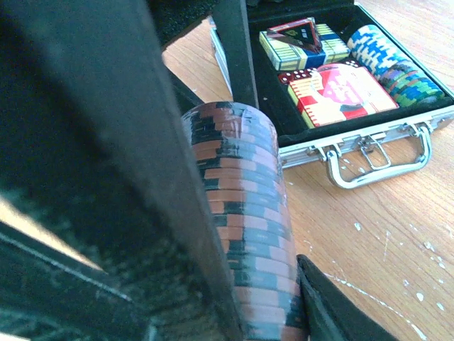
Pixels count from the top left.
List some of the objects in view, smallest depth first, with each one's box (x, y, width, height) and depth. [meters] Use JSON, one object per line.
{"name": "silver poker case", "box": [211, 0, 243, 189], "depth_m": 0.242}
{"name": "blue poker chip stack", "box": [348, 25, 97, 82], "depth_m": 0.271}
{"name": "green poker chip stack", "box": [379, 60, 65, 47], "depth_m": 0.271}
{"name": "yellow blue card deck", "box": [260, 23, 90, 48], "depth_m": 0.312}

